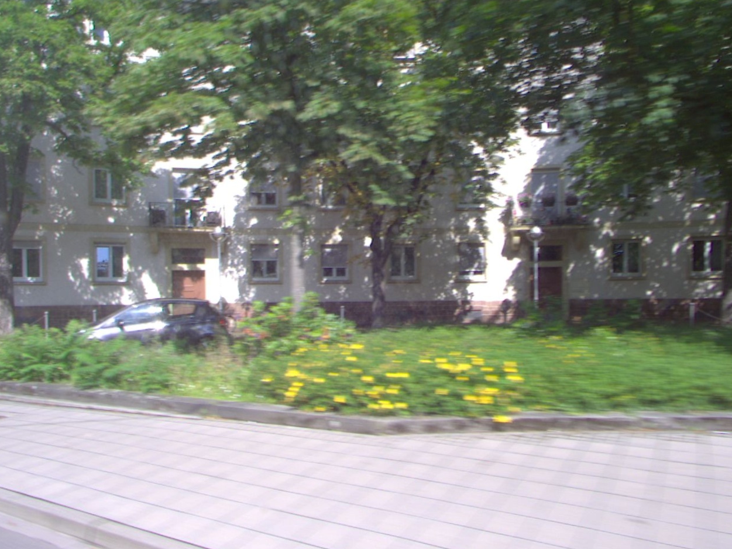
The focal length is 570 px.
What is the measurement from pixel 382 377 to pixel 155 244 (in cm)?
1917

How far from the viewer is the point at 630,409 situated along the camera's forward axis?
5.55m

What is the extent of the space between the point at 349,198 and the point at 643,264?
41.2 feet

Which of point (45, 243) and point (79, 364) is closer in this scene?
point (79, 364)

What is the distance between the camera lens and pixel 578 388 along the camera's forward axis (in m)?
5.78

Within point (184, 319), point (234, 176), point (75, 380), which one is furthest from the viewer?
point (184, 319)

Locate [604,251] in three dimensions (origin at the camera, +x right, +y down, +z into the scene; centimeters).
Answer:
(999, -91, 2446)

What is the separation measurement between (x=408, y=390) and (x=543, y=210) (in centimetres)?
1994

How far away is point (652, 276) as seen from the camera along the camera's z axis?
24.0 metres

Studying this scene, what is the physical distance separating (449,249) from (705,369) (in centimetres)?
1939

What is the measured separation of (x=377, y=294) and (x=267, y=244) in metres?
5.81

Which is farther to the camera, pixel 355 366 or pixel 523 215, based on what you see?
pixel 523 215

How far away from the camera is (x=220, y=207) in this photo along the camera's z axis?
24193mm

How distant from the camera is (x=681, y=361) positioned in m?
6.16

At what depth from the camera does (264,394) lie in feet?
22.3

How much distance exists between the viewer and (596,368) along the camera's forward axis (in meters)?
5.99

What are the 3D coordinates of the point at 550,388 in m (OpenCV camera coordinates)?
(1.88, 1.12, 5.85)

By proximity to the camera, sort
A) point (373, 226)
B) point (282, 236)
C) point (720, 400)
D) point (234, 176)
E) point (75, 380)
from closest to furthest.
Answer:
1. point (720, 400)
2. point (75, 380)
3. point (234, 176)
4. point (373, 226)
5. point (282, 236)

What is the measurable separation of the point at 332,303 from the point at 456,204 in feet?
22.4

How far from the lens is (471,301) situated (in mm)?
25109

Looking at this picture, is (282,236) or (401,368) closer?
(401,368)

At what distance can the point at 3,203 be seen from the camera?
18051mm

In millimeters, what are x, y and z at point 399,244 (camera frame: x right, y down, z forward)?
(1438, -1253, 25291)
